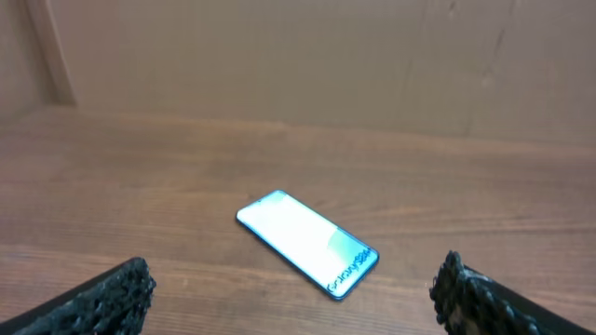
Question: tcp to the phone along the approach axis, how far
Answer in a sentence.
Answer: The forward offset of the phone from the gripper's fingertips along the approach axis is 18.4 cm.

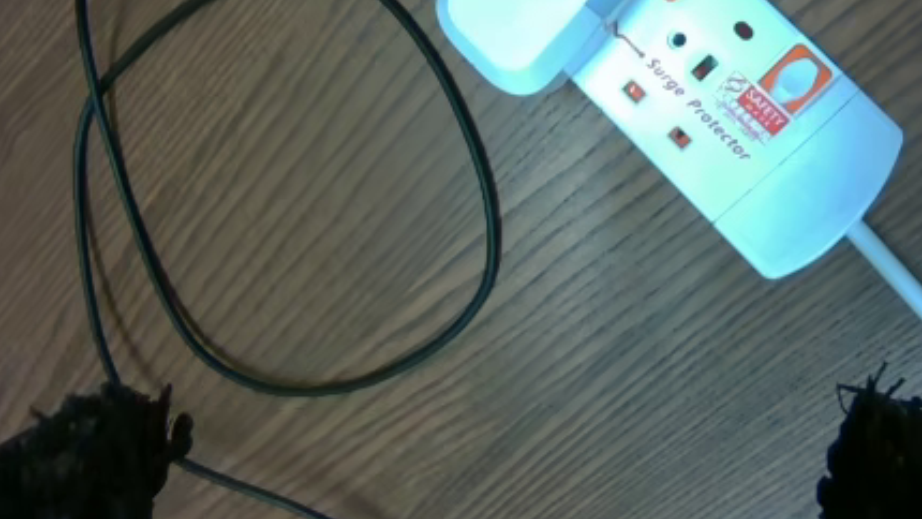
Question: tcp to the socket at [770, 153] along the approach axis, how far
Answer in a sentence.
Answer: The forward offset of the socket at [770, 153] from the gripper's fingertips along the approach axis is 14.2 cm.

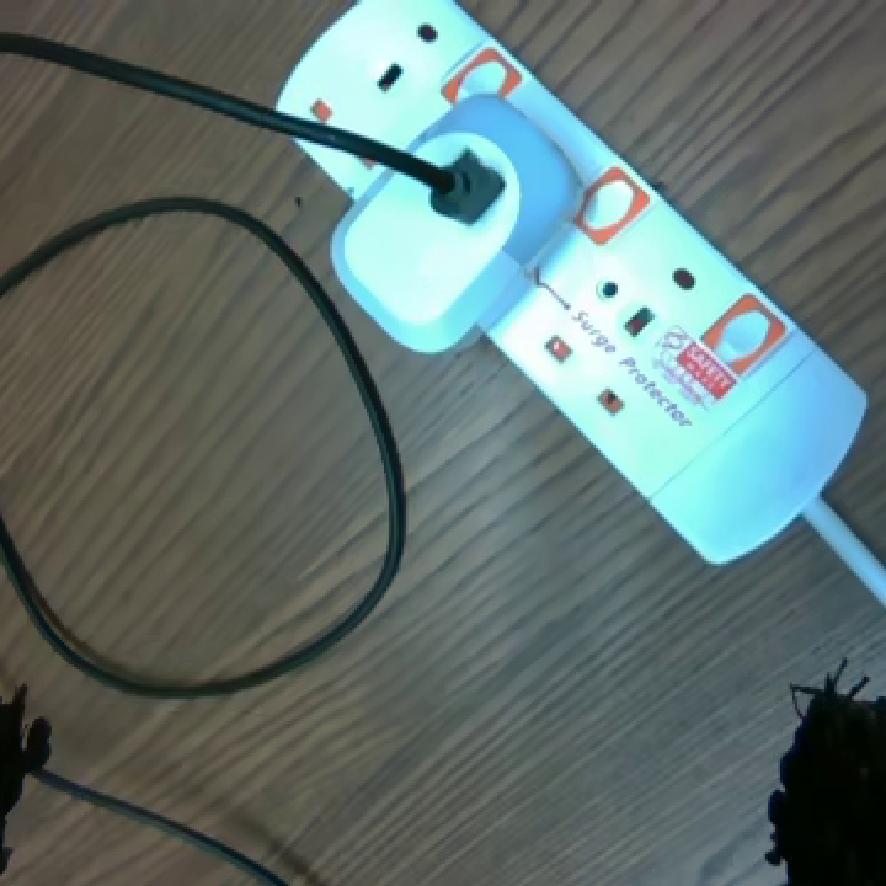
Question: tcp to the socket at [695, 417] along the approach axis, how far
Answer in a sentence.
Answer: The forward offset of the socket at [695, 417] from the gripper's fingertips along the approach axis is 14.4 cm.

